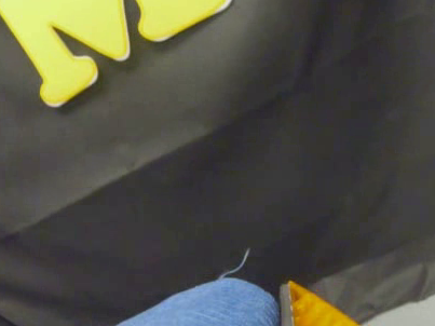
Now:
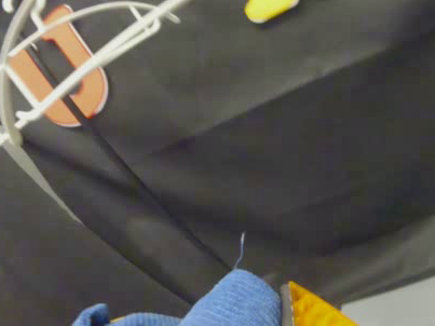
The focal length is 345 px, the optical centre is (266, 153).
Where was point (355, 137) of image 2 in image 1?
[192, 228]
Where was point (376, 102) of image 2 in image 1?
[208, 189]
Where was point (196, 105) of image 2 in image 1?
[11, 200]
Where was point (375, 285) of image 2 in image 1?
out of view
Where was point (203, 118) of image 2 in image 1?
[20, 213]
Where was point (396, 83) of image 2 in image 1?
[231, 166]
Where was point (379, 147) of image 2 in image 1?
[223, 235]
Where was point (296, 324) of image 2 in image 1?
on the gripper
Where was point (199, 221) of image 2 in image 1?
[53, 311]
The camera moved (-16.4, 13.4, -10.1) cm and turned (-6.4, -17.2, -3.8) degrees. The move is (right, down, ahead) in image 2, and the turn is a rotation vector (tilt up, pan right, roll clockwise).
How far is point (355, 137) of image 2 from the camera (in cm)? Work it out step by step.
Same point in image 1: (192, 228)
Lens distortion: too large to triangulate
Depth by eye ≈ 80.8 cm
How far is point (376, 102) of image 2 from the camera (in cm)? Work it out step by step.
Same point in image 1: (208, 189)
Lens distortion: too large to triangulate
Depth by eye ≈ 74.3 cm
